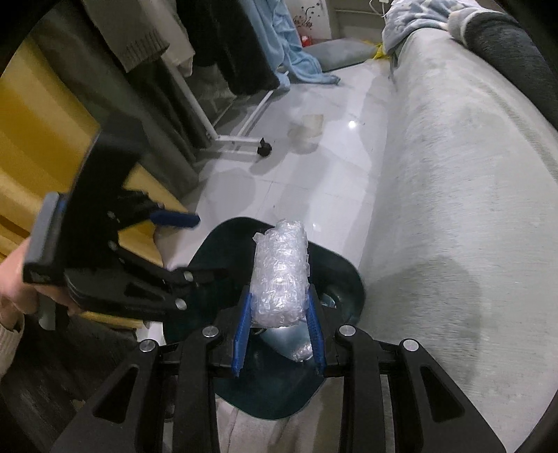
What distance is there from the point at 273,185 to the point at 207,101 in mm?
472

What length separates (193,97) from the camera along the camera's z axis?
0.532m

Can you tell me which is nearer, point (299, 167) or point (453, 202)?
point (453, 202)

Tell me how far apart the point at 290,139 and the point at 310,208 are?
0.973 feet

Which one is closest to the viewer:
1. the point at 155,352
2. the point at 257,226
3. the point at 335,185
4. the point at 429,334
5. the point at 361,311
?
the point at 155,352

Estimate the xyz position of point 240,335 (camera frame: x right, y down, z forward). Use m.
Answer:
(-0.015, 0.040, 0.078)

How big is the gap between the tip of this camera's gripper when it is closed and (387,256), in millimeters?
107

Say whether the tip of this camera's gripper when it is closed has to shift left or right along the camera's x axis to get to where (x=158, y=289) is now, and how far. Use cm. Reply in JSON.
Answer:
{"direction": "left", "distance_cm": 7.7}

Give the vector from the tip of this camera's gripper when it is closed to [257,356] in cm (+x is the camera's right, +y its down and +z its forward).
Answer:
(-4.9, 25.5, 32.2)

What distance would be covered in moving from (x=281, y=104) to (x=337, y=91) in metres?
0.263

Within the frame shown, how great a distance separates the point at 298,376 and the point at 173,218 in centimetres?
42.1

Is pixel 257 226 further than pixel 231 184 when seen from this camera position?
No

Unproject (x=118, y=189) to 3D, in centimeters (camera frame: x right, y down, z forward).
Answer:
(-7.7, -2.2, 8.0)

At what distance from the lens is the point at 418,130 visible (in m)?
0.175

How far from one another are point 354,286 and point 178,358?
199 millimetres

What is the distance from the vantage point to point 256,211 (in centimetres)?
62.7

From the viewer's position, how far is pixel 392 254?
16.3 centimetres

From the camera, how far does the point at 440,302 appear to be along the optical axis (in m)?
0.084

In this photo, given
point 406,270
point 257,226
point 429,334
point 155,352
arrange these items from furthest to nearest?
point 257,226 → point 406,270 → point 429,334 → point 155,352

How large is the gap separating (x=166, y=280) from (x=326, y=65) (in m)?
1.216

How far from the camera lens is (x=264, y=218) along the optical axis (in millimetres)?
612

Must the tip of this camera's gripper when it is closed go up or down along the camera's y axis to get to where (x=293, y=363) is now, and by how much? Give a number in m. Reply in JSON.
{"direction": "down", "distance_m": 0.260}

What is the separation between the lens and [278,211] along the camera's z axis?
60.9cm

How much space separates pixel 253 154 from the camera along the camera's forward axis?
722 mm

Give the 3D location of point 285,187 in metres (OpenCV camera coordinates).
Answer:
(0.021, -0.141, 0.636)

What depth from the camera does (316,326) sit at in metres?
0.083

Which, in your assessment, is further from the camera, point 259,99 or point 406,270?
point 259,99
